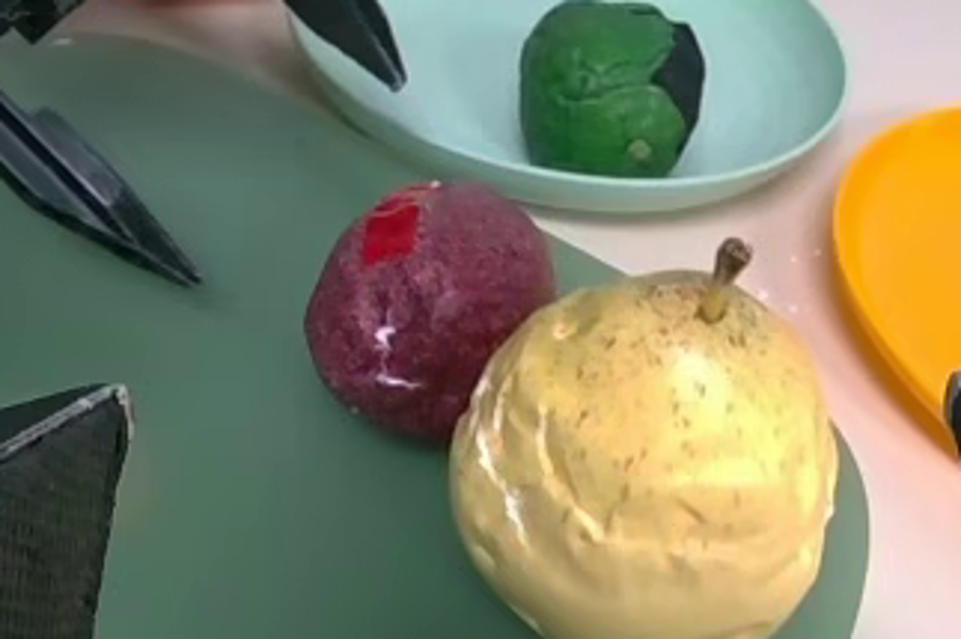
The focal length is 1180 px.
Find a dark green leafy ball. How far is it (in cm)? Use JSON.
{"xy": [608, 72], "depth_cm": 34.1}
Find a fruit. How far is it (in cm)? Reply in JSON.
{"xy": [644, 474], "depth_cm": 19.7}
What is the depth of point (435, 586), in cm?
25.1
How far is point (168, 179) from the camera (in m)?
0.339
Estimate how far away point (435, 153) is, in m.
0.348
